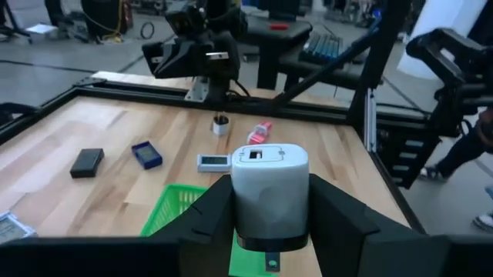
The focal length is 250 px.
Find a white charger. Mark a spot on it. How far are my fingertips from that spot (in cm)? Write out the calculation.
Where the fingertips would meet: at (271, 184), depth ~ 11.0 cm
White charger: at (269, 165), depth ~ 8.3 cm
Forward = object depth - fingertip depth = 8.3 - 11.0 = -2.7 cm
Right of the fingertips ~ -0.3 cm
Down from the fingertips ~ -1.1 cm
Straight-line distance = sqrt(forward**2 + right**2 + down**2) = sqrt((-2.7)**2 + (-0.3)**2 + (-1.1)**2) = 2.9 cm
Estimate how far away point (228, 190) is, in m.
0.088
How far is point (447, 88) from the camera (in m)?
0.606
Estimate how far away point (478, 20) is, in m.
3.076
